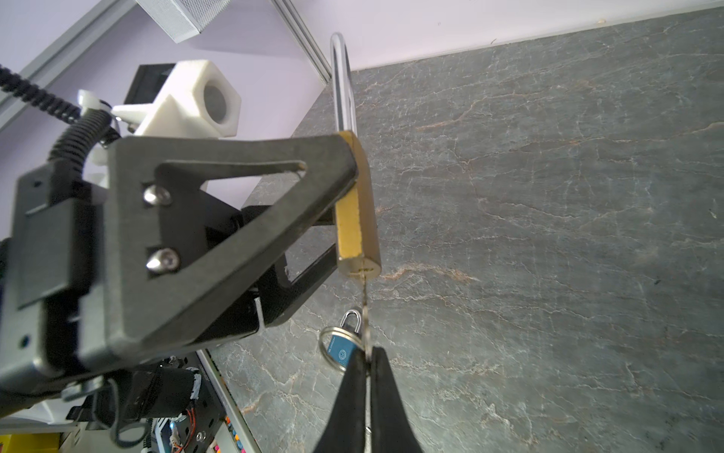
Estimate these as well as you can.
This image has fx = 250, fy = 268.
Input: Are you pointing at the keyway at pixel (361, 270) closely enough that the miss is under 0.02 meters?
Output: Nope.
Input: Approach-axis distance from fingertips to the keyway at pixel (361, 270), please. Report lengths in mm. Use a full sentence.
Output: Along the gripper's pointing direction, the keyway at pixel (361, 270) lies ahead of the fingertips by 9 millimeters.
